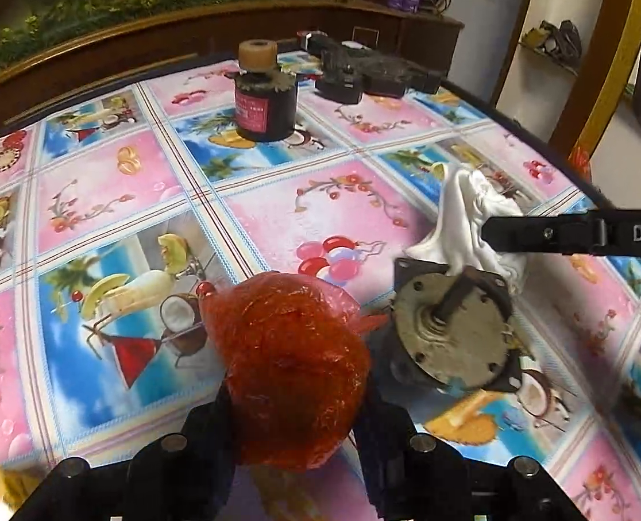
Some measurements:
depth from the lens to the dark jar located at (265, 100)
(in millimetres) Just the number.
275

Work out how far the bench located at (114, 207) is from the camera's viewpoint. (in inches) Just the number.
9.3

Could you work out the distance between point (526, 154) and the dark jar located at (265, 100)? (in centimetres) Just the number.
31.1

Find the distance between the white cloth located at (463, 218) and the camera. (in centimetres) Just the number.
17.6

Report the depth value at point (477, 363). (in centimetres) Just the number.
12.7

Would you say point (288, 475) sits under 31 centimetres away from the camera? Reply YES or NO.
YES

